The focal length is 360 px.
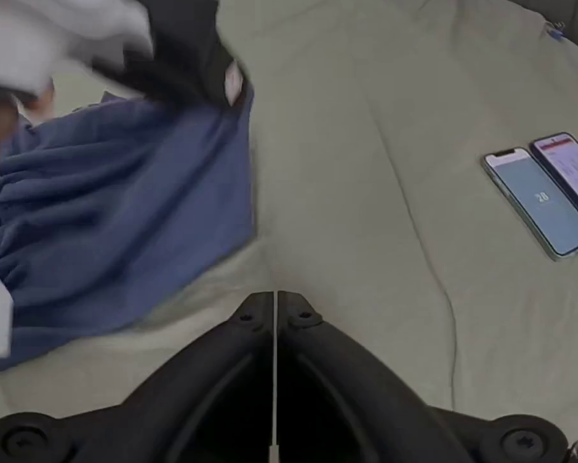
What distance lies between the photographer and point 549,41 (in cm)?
51.2

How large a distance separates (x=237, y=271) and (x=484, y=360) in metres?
0.200

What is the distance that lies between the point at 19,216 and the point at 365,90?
16.84 inches

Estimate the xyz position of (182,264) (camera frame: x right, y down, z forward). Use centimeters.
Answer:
(-8.3, 2.8, 28.1)

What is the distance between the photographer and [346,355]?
8.3 centimetres

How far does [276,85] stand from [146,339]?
1.146 ft

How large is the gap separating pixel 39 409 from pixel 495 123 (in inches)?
21.66

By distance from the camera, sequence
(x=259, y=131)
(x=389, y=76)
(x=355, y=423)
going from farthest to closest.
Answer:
1. (x=389, y=76)
2. (x=259, y=131)
3. (x=355, y=423)

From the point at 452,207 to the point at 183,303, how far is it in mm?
252

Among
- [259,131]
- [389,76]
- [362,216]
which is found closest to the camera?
[362,216]

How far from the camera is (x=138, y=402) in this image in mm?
65

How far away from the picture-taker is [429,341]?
249mm

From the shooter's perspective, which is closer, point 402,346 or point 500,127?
point 402,346

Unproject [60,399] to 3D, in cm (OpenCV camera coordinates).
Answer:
(-15.8, 13.1, 21.4)

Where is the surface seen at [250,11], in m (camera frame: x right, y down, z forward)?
(-0.079, -0.442, 0.635)

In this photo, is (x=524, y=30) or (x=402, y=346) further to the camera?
(x=524, y=30)

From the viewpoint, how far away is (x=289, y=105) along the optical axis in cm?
42.1

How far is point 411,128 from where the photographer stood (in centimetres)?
39.4

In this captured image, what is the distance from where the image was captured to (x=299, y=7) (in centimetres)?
63.9

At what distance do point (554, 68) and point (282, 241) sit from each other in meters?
0.557

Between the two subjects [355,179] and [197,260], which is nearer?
[197,260]

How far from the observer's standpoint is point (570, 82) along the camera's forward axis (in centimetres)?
44.3

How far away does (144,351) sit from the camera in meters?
0.243
